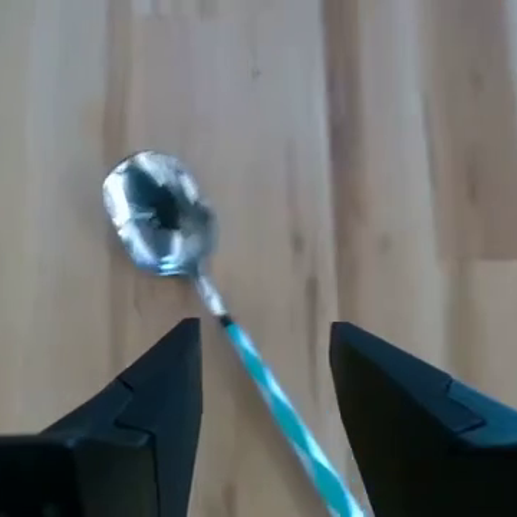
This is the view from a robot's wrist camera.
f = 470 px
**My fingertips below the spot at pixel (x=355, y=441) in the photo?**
no

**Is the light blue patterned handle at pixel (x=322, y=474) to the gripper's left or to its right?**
right

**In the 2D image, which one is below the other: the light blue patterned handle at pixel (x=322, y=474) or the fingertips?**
the light blue patterned handle at pixel (x=322, y=474)

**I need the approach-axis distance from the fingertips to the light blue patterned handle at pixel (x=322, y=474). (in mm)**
roughly 41 millimetres

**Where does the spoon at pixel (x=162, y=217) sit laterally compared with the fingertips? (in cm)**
4.0 centimetres to the left

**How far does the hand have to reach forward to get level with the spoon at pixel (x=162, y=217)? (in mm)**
roughly 85 millimetres

